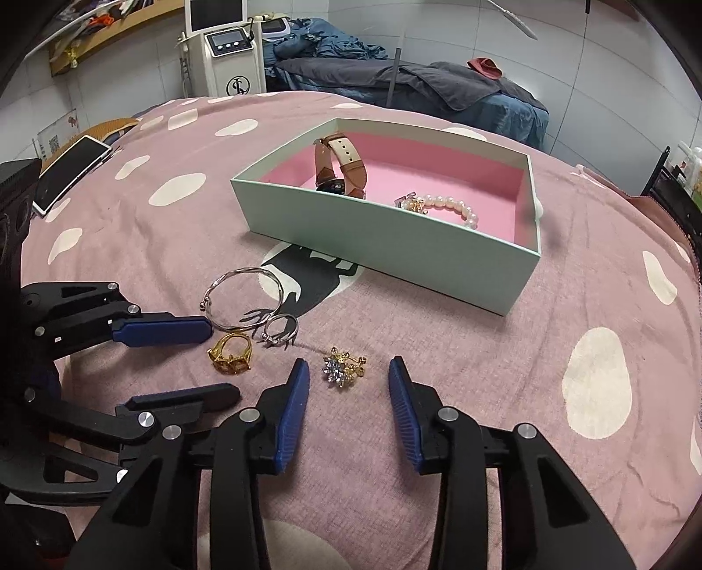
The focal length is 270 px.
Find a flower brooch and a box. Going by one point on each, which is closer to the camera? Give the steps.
Flower brooch: pixel (345, 371), depth: about 12.0 cm
Box: pixel (395, 246), depth: about 14.3 cm
Comparison: 12.0 < 14.3
Closer: flower brooch
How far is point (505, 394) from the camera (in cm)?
10.8
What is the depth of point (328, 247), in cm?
17.2
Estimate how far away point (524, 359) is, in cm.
11.8
